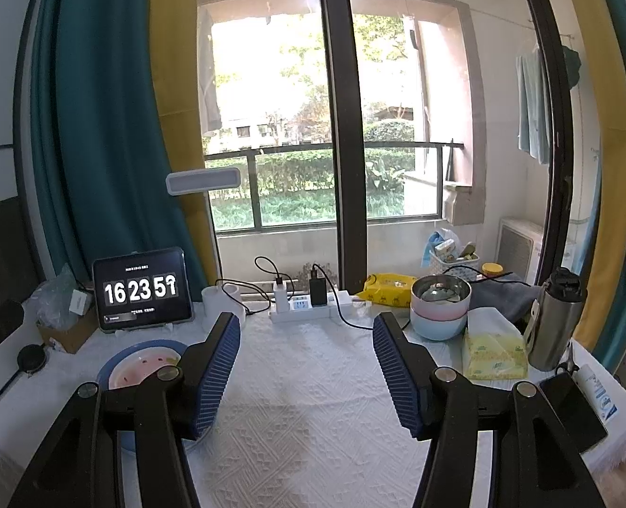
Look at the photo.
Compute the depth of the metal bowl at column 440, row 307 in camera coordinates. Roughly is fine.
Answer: That's 18 in.
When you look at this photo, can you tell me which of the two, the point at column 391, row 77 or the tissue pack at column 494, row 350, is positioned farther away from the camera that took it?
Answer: Looks like the point at column 391, row 77.
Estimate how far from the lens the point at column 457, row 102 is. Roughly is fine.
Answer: The depth is 75 in.
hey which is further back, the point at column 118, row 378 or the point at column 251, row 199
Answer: I think the point at column 251, row 199.
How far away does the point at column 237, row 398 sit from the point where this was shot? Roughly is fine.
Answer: About 17 in.
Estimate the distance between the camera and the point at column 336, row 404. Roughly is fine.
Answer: The depth is 16 in.
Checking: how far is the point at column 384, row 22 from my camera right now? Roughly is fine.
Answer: 65 in, roughly.
